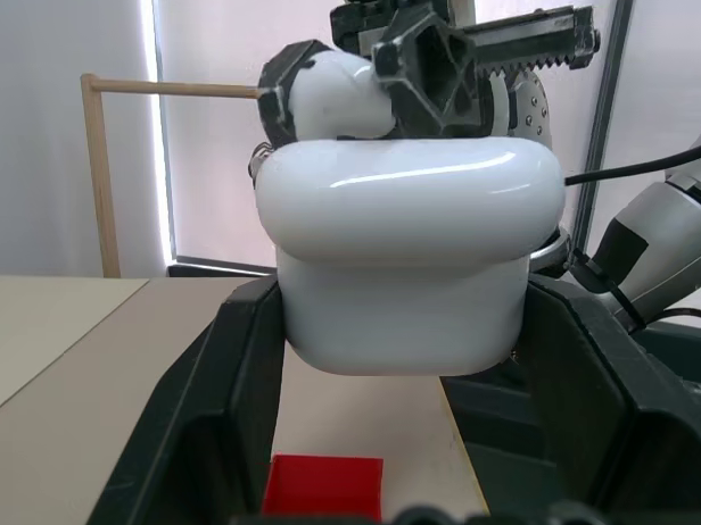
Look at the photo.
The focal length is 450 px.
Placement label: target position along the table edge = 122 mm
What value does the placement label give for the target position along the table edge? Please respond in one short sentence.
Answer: The label gives a target position of 122 mm.
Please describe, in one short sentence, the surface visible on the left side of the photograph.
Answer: It is a flat, pale beige tabletop with a visible seam.
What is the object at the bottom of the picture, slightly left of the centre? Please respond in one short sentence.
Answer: It is a red, box-like object with a flat face.
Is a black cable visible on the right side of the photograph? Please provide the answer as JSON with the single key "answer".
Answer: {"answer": "yes"}
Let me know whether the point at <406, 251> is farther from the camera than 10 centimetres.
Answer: no
